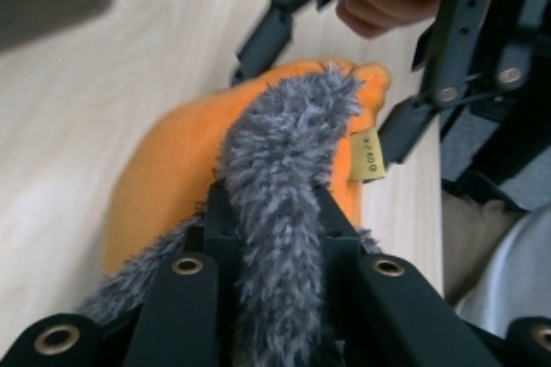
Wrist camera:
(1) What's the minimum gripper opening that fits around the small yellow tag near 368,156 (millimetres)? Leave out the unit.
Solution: 10
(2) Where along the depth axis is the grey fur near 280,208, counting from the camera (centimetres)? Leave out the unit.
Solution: 7.8
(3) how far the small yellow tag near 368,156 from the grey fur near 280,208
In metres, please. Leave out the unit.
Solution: 0.063
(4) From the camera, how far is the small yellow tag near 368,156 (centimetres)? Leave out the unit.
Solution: 12.7
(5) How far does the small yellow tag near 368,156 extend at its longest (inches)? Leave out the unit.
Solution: 0.7
